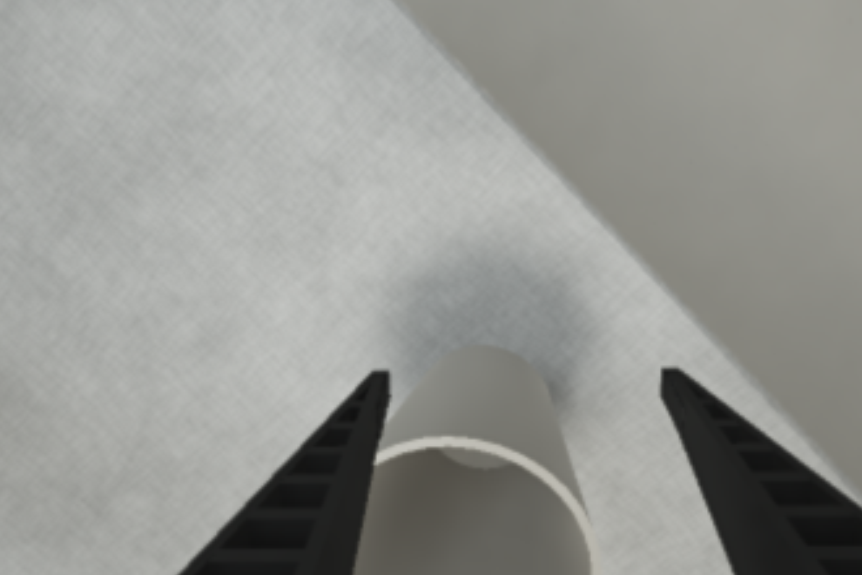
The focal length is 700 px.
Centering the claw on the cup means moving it 1cm to the left and 12cm down.
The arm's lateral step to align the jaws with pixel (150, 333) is 17cm to the left.
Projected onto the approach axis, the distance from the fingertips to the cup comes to 10cm.
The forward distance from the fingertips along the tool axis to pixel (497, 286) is 14cm.
